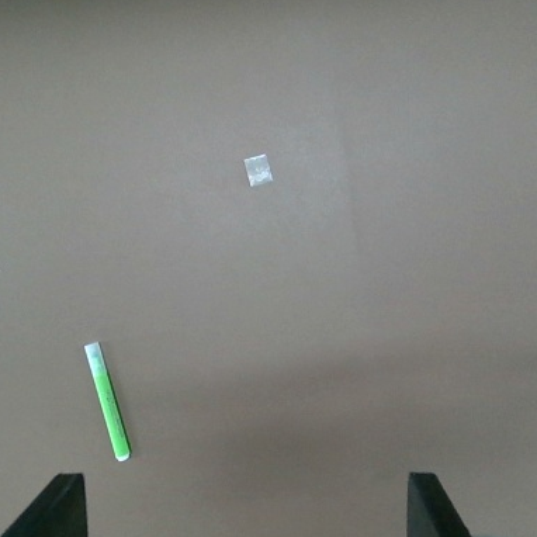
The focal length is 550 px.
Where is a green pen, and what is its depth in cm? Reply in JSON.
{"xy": [96, 356], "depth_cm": 59.1}
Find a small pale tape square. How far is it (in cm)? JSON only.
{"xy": [257, 166], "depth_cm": 57.4}
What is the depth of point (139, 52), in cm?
57.3
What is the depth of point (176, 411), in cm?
59.3
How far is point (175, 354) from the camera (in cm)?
58.9
